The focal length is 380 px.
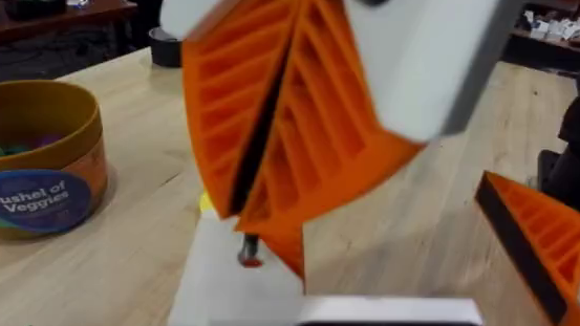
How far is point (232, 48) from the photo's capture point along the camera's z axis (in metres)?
0.127

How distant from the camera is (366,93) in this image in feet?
0.329

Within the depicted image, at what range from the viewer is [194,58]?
0.135 metres

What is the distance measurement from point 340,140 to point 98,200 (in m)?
0.344

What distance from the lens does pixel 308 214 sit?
0.118 meters

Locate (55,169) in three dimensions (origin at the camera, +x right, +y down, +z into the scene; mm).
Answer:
(-191, 5, 317)

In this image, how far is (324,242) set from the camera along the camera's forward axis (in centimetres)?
37.6

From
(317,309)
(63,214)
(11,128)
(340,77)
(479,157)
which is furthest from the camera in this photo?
(479,157)

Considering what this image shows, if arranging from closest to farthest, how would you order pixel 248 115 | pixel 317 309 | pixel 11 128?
1. pixel 317 309
2. pixel 248 115
3. pixel 11 128

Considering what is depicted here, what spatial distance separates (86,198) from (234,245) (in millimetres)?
283

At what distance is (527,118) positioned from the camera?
631mm

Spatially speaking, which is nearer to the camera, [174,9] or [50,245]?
[174,9]

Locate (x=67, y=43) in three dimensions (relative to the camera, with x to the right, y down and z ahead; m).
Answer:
(-1.793, -0.966, 3.140)

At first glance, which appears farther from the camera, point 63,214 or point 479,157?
point 479,157

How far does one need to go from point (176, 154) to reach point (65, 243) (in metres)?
0.163

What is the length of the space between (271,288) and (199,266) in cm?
2.6

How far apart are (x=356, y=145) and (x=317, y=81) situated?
22mm

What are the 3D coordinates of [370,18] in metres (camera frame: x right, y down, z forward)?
(0.020, -0.035, 0.092)

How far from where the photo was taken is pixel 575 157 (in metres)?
0.393

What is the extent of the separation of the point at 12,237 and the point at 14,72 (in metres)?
2.863

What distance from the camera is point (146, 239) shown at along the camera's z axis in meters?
0.363

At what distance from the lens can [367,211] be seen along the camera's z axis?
41.7 cm

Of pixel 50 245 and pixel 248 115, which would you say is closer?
pixel 248 115
